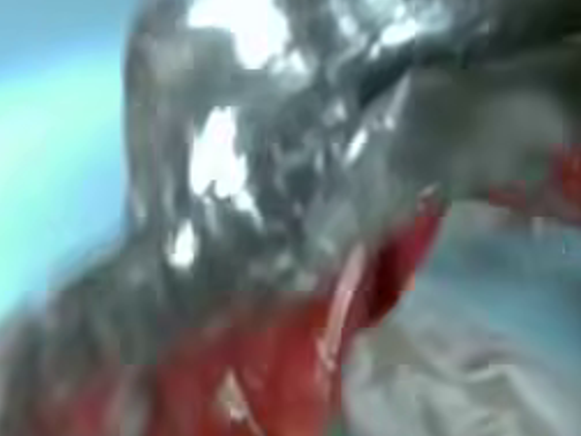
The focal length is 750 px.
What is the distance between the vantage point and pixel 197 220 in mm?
77

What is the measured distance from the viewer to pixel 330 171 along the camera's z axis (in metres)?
0.076

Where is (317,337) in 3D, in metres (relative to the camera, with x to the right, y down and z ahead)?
(0.003, 0.013, 0.079)

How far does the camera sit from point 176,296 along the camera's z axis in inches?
3.06

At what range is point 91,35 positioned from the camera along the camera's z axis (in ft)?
0.298

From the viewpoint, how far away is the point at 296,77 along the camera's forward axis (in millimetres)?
76

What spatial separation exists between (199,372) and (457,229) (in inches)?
1.49

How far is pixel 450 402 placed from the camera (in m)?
0.093

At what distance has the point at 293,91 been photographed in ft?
0.249

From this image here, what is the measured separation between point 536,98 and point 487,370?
36mm

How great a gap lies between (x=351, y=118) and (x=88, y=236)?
0.042 meters

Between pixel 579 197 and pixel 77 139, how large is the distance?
6.2 cm

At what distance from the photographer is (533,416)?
93 mm

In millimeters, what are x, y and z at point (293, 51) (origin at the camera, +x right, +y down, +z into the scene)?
(0, -17, 76)

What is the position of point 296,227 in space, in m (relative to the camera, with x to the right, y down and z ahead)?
(0.001, 0.001, 0.077)

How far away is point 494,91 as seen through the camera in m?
0.075

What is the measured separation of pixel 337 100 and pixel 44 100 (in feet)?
0.134

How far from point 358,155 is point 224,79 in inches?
0.62
